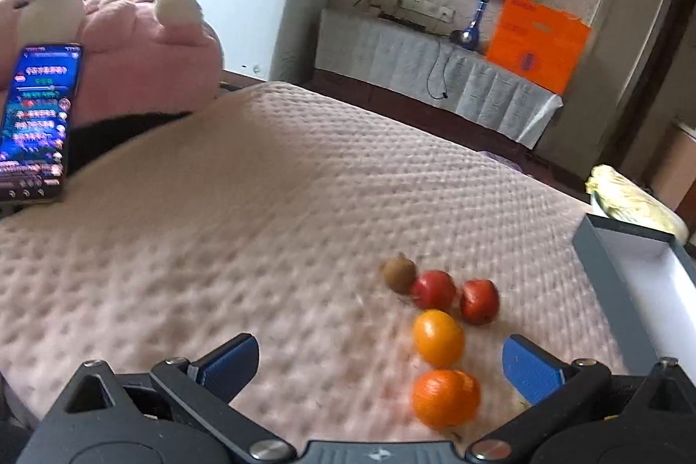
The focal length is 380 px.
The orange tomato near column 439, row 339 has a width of 3.8 centimetres.
